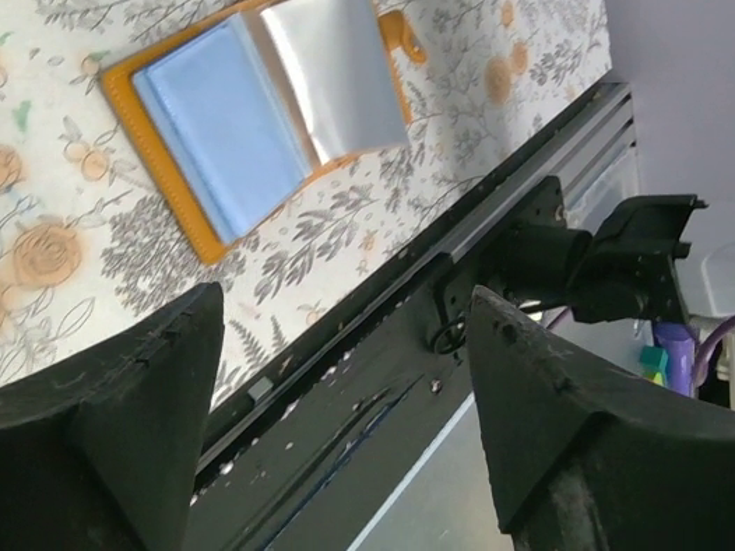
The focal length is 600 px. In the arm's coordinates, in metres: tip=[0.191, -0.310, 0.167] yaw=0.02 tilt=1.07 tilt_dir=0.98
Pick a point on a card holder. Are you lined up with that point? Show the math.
Card holder: at (147, 139)
Where the gripper would land, going straight down: (79, 246)
Offset right in the image ~ 0.029 m
Offset up in the image ~ 0.046 m
Image right, in the arm's axes = (cos(yaw), sin(yaw)) = (cos(0.02), sin(0.02)) = (1.000, 0.020)
Image up, in the arm's axes = (-sin(yaw), cos(yaw)) = (-0.020, 1.000)
Move = offset right * image right + offset up * image up = 0.029 * (1.000, 0.020) + 0.046 * (-0.020, 1.000) = (0.028, 0.047) m
Goal = tip + move = (0.191, -0.310) + (0.028, 0.047) = (0.219, -0.263) m
Length of the move = sqrt(0.028**2 + 0.047**2) = 0.055 m
Lined up (within 0.02 m)? 0.055 >= 0.02, so no
